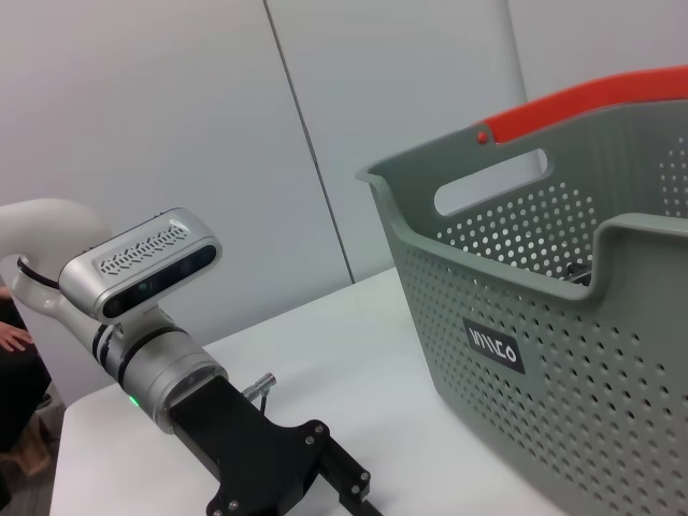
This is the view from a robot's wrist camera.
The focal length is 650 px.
- extra camera distance the spot at 101,69 compared to the bin at pixel 559,324: 45 cm
- camera range to the spot at 583,292: 27 cm
- straight-line distance the spot at 240,412 to the bin at pixel 559,324: 22 cm
- further back: the spot at 47,262 or the spot at 448,309: the spot at 47,262
- farther item, the spot at 240,412 vs the spot at 319,410: the spot at 319,410
